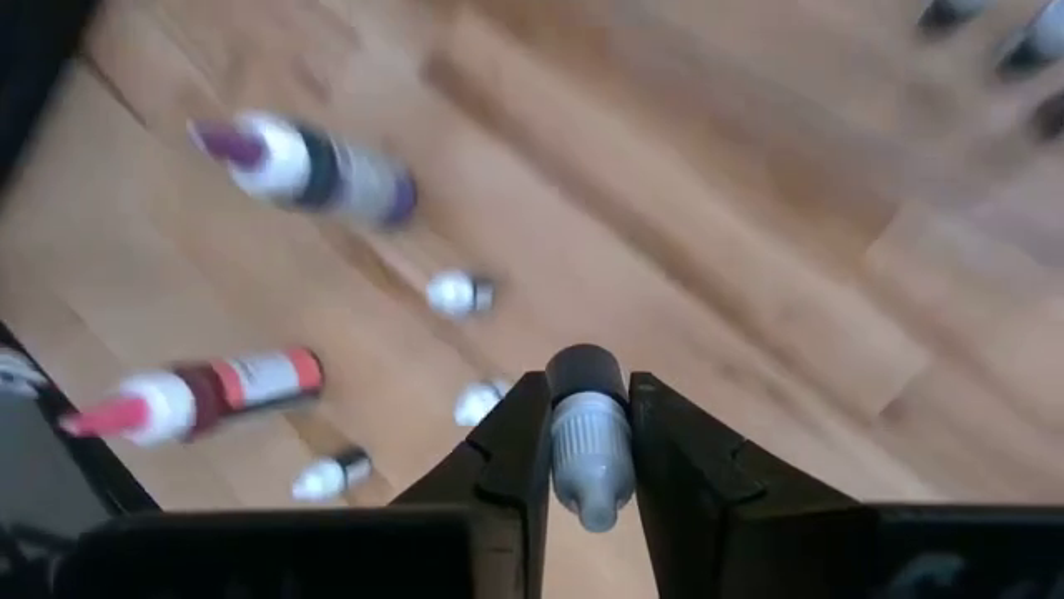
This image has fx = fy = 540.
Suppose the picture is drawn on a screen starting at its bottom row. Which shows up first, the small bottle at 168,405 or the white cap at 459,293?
the small bottle
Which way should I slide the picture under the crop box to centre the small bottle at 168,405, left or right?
right
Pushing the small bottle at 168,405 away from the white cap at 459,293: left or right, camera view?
left
